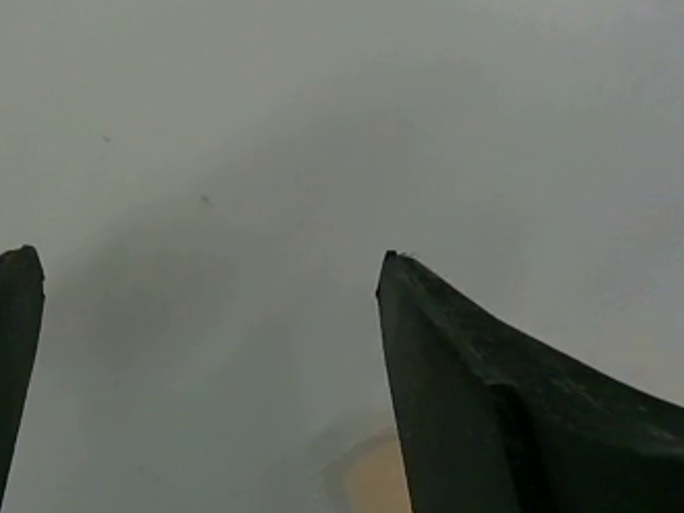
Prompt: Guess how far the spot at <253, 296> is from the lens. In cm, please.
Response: 24.7 cm

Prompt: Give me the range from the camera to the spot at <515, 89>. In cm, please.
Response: 22.2 cm

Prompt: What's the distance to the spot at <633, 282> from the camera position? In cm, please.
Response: 23.2 cm

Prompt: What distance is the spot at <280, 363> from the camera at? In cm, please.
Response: 25.1 cm

